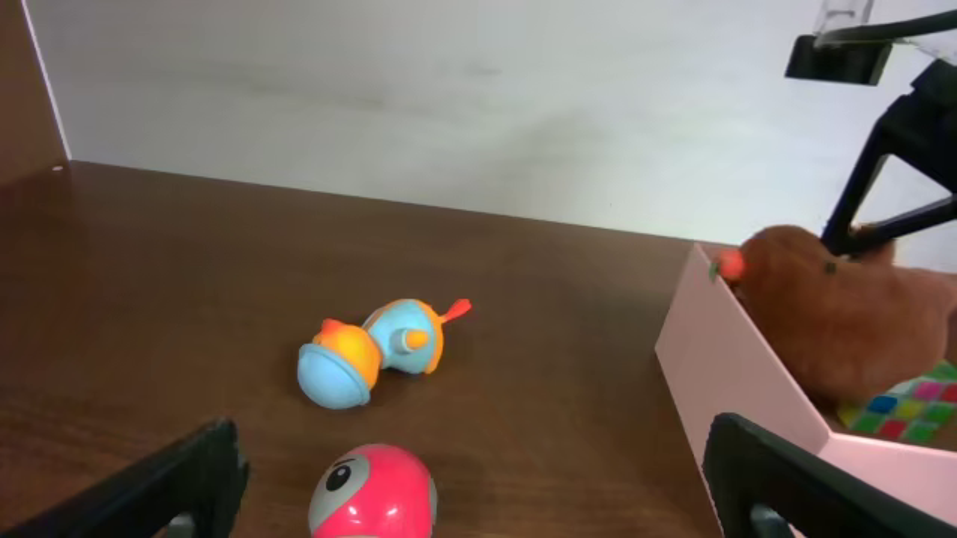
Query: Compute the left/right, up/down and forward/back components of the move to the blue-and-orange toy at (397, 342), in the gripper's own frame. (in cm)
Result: Left: 5.5 centimeters, then down: 11.7 centimeters, then forward: 20.3 centimeters
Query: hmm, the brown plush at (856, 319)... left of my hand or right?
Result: Right
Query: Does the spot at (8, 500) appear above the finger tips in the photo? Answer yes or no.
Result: No
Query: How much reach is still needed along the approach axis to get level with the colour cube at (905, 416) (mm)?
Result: 185 millimeters
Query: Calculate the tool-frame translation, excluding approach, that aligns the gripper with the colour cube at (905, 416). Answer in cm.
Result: Right: 29.7 centimeters, then down: 16.6 centimeters
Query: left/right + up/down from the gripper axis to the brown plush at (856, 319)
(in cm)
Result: Right: 23.3 centimeters, then down: 8.6 centimeters
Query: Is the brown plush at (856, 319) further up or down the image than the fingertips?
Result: Up
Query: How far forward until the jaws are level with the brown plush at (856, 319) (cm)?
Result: 18.4 centimeters
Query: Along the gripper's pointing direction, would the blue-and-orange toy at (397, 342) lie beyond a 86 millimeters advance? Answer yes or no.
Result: Yes
